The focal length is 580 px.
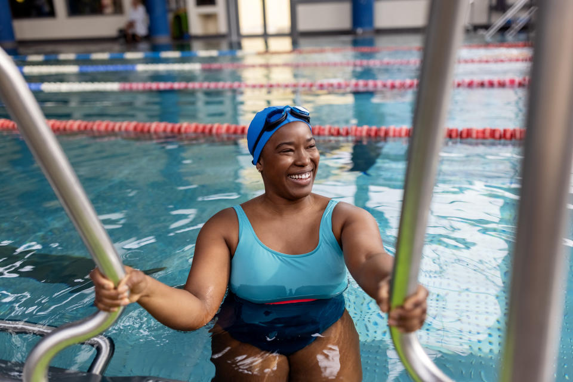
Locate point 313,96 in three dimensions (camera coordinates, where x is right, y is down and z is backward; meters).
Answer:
(0.40, -1.40, -8.69)

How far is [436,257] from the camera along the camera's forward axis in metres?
3.37

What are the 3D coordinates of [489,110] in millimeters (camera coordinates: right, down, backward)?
(2455, -980, -7047)

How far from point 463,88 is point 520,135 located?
8.46 meters

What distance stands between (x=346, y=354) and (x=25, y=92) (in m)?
1.52

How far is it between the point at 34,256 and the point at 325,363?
2304 millimetres

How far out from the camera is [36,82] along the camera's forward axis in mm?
11656

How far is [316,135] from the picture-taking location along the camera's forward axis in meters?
6.29

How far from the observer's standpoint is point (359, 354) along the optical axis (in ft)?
7.02

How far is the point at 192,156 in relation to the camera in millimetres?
5660

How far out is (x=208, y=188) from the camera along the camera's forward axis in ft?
15.4

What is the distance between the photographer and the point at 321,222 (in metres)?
2.22

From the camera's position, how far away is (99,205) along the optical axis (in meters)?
4.41

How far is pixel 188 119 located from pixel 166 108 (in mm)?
951

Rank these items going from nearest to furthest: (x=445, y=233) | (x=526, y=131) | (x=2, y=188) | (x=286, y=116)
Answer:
(x=526, y=131) → (x=286, y=116) → (x=445, y=233) → (x=2, y=188)

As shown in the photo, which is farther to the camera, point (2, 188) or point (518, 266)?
point (2, 188)

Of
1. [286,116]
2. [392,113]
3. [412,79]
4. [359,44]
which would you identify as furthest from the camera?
[359,44]

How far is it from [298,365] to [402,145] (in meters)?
4.04

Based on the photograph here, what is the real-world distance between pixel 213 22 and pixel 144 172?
1869 cm

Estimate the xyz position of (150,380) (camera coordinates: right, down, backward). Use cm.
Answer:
(-41, 57, -175)

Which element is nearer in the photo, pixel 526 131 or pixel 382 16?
pixel 526 131

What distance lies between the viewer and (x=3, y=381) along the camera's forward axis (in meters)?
1.72

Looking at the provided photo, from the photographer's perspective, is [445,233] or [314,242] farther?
[445,233]
